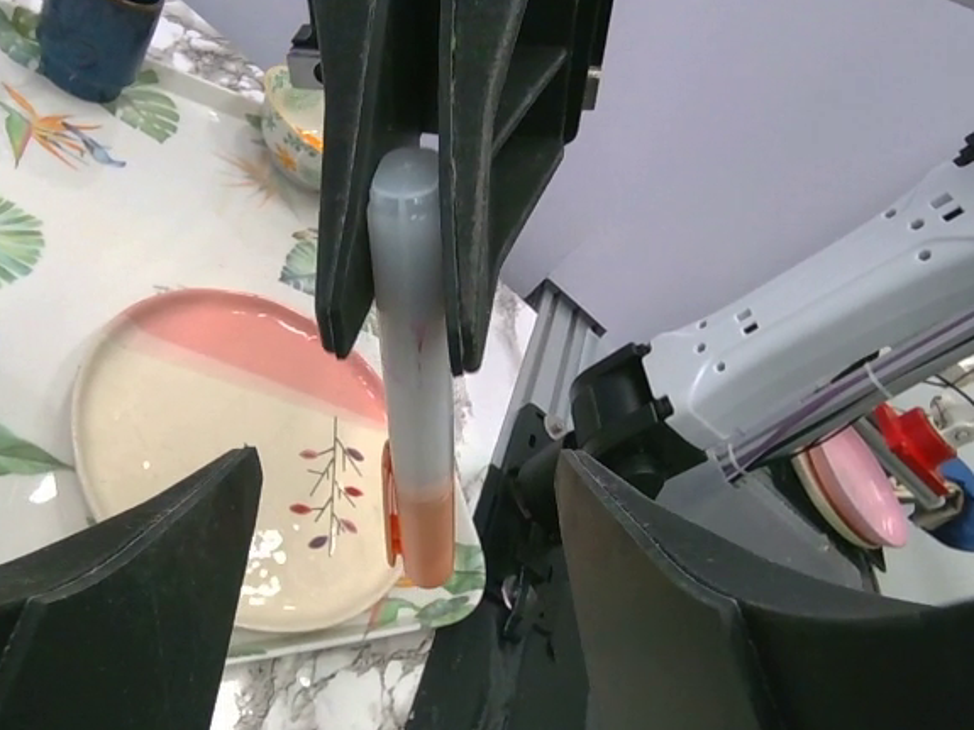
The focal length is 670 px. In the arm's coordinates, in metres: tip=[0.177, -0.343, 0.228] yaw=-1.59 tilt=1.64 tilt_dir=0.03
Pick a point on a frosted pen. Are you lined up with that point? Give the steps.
Frosted pen: at (403, 204)
Where the gripper would land if it went straight down: (408, 465)
Offset right in the picture ≈ -0.035 m
Offset up in the picture ≈ 0.005 m
Picture right, in the arm's axes = (cos(yaw), sin(yaw)) = (cos(-1.59), sin(-1.59)) = (-0.019, -1.000)
Picture up, in the arm's axes = (-sin(yaw), cos(yaw)) = (1.000, -0.019)
Move = offset right × picture right + offset up × picture up = -0.035 × (-0.019, -1.000) + 0.005 × (1.000, -0.019) = (0.006, 0.035) m
New position = tip + move = (0.177, -0.343) + (0.006, 0.035) = (0.183, -0.308) m
Distance to move = √(0.006² + 0.035²) = 0.036 m
Lined up (within 0.02 m)? 0.036 ≥ 0.02, so no
